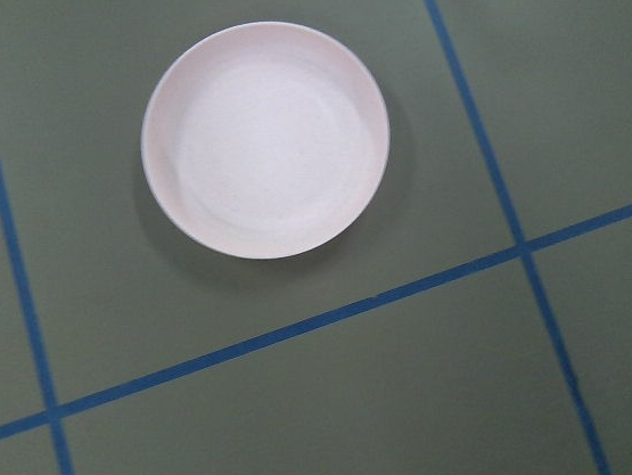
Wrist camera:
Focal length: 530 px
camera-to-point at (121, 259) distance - 44.5 cm
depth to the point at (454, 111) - 47.6 cm
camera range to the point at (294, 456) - 42.6 cm
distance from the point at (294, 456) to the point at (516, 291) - 23.2 cm
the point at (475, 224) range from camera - 46.1 cm
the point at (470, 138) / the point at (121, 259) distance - 32.1 cm
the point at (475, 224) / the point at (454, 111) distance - 10.4 cm
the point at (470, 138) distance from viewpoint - 47.2 cm
